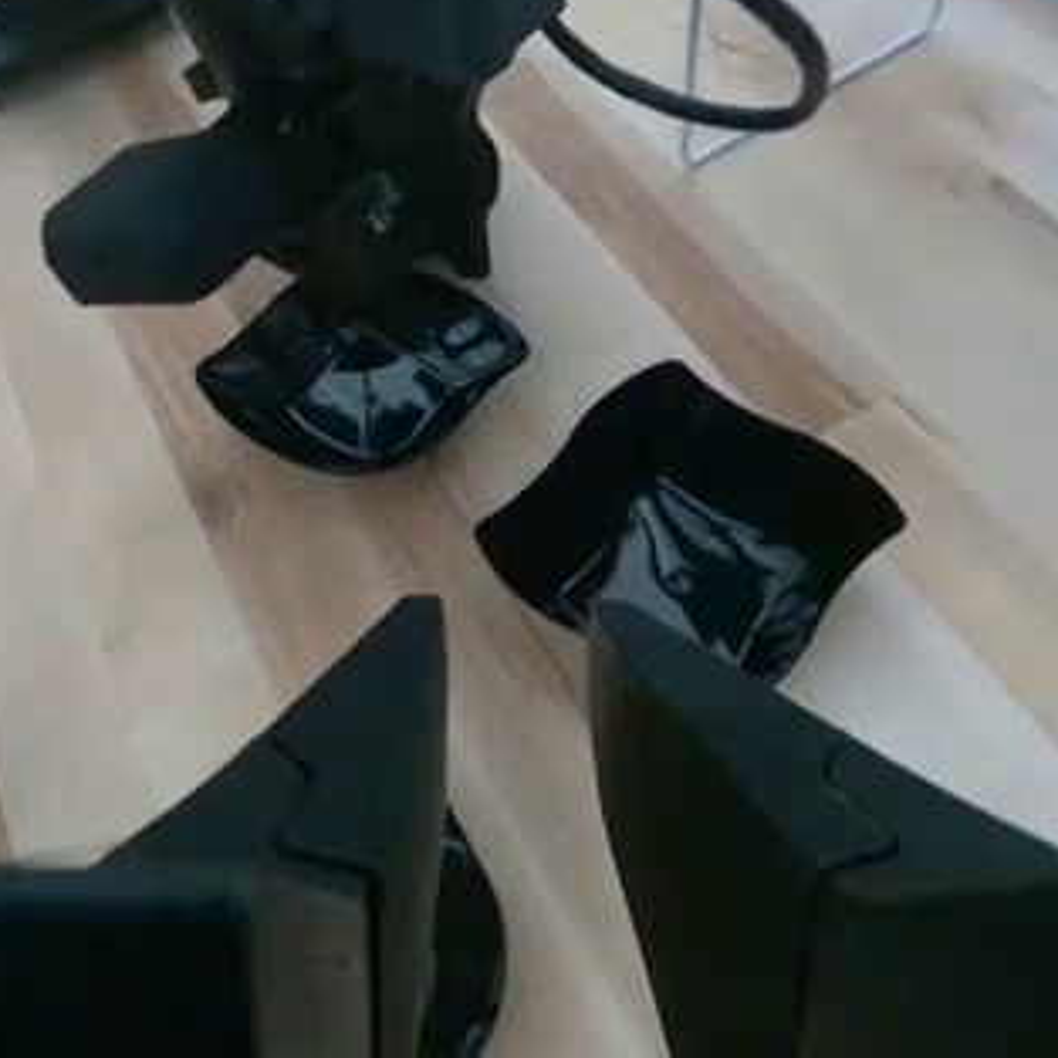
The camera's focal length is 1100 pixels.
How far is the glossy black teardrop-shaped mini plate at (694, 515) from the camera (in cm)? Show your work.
Real span ≈ 8.4 cm
Edges: (571, 436), (813, 631)
Span in pixels = √((813 - 571)² + (631 - 436)²) = 311 px
Distance from the camera = focal length · real span / span in pixels = 1100 · 8.4 / 311 = 29.7 cm
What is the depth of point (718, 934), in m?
0.073
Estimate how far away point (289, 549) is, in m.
0.349
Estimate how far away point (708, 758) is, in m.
0.073
